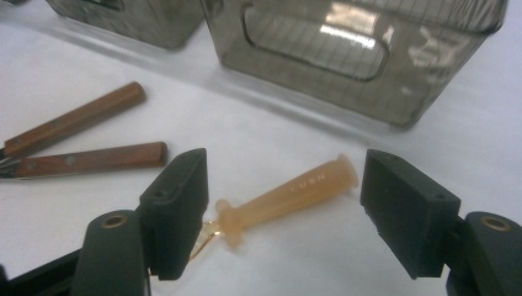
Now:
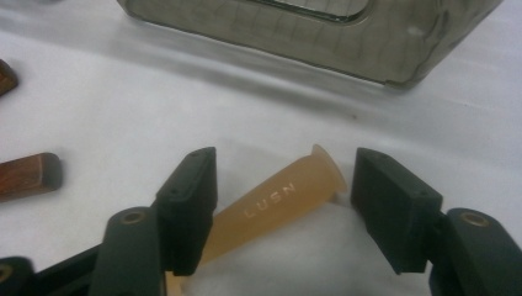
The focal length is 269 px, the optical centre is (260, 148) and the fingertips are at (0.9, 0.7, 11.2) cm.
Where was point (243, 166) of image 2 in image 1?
[288, 166]
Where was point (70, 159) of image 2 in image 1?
[174, 149]
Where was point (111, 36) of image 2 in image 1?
[208, 76]
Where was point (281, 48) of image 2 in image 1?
[320, 95]
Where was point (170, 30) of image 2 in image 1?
[247, 77]
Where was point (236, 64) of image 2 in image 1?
[290, 102]
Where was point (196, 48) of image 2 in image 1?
[264, 90]
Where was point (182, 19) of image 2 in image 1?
[258, 70]
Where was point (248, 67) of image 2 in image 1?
[297, 104]
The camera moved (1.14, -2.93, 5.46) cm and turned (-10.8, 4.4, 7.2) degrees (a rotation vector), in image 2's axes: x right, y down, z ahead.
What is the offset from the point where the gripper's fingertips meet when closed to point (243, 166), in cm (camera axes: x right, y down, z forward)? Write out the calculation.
Same point in image 1: (288, 166)
Lens distortion: small
Without the rotation = (288, 166) rotated by (10.8, -4.4, -7.2) degrees = (266, 113)
Disparity in y = 113 - 166 = -53 px
Pixels from centre = 113 - 148 = -35 px
Depth = (focal length * move down - pixels from centre * move ahead) / disparity = (269 * (-2.93) - (-35) * 5.46) / (-53) = (-788.17 - (-191.1)) / (-53) = -597.07 / (-53) = 11.3 cm
Right of the camera = (x - centre x) * depth / focal length = (243 - 260) * 11.3 / 269 = -0.7 cm
Down from the camera = (y - centre y) * depth / focal length = (166 - 148) * 11.3 / 269 = 0.8 cm
Offset = (right, down, depth) - fingertips = (-0.7, 0.8, 11.3) - (0.9, 0.7, 11.2) = (-1.6, 0.1, 0.1) cm
If I closed now, would that point be between the fingertips? yes
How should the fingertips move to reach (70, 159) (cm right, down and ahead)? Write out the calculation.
Same point in image 1: (174, 149)
Lens distortion: small
Without the rotation = (174, 149) rotated by (10.8, -4.4, -7.2) degrees = (147, 110)
Disparity in x = 147 - 70 = 77 px
Pixels from centre = 147 - 260 = -113 px
Depth = (focal length * move right - pixels from centre * move ahead) / disparity = (269 * 1.14 - (-113) * 5.46) / 77 = (306.66 - (-616.98)) / 77 = 923.64 / 77 = 12.0 cm
Right of the camera = (x - centre x) * depth / focal length = (70 - 260) * 12.0 / 269 = -8.5 cm
Down from the camera = (y - centre y) * depth / focal length = (159 - 148) * 12.0 / 269 = 0.5 cm
Offset = (right, down, depth) - fingertips = (-8.5, 0.5, 12.0) - (0.9, 0.7, 11.2) = (-9.4, -0.2, 0.8) cm
If I closed now, would that point be between the fingertips? no
